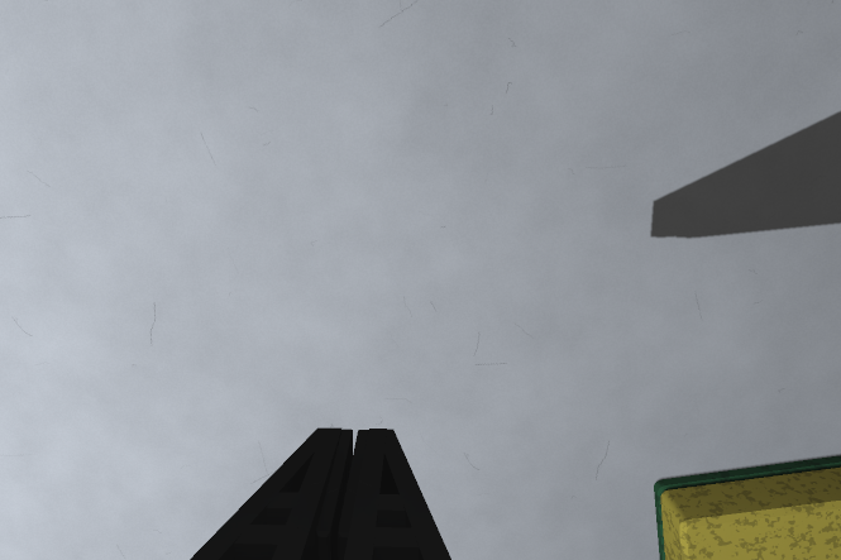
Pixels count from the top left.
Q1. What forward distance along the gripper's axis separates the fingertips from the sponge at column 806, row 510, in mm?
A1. about 97 millimetres

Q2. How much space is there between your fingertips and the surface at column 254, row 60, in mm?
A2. about 158 millimetres

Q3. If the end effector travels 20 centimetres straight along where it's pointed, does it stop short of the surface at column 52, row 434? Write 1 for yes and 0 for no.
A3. 0

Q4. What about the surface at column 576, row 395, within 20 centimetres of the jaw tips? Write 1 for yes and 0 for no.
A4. 1

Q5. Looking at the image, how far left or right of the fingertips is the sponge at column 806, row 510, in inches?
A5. right by 6.7 inches

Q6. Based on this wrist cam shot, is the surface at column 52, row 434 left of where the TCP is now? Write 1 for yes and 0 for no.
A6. 1

